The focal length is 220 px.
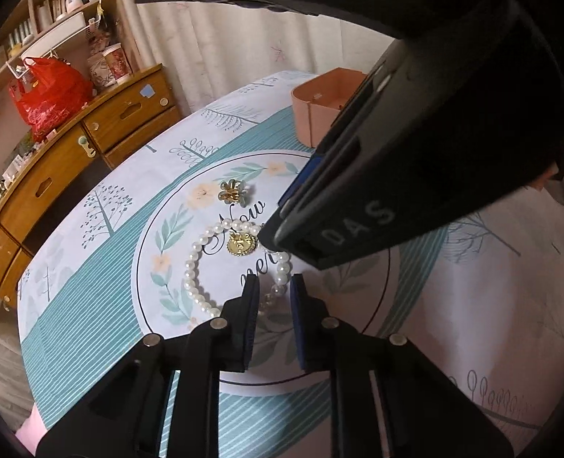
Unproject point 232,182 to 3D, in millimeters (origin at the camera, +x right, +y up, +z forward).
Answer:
(-47, 44, 204)

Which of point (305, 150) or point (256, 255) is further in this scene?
point (305, 150)

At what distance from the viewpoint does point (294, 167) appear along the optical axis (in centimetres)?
20.9

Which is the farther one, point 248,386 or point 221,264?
point 221,264

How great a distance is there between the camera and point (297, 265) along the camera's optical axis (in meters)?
0.148

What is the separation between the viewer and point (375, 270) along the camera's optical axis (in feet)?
0.457

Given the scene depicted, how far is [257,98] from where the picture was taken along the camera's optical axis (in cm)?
34.3

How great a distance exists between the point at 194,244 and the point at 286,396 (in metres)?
0.131

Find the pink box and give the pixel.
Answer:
(318, 100)

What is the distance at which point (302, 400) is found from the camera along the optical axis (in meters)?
0.098

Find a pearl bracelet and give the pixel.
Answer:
(190, 282)

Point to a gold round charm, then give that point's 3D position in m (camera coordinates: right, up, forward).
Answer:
[240, 244], at (-0.031, -0.011, 0.164)

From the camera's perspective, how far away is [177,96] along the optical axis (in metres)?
0.746

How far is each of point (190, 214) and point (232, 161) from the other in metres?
0.076

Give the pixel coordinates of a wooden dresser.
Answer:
(81,148)

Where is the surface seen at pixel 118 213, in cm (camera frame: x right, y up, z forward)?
(-19.7, 1.8, 21.5)

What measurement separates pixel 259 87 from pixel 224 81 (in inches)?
13.17

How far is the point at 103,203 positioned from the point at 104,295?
0.153 meters

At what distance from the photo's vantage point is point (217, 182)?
0.211m

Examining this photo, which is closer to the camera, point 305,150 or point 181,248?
point 181,248

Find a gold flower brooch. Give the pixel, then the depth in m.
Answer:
(233, 191), 0.194 m

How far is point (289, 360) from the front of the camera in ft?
0.370
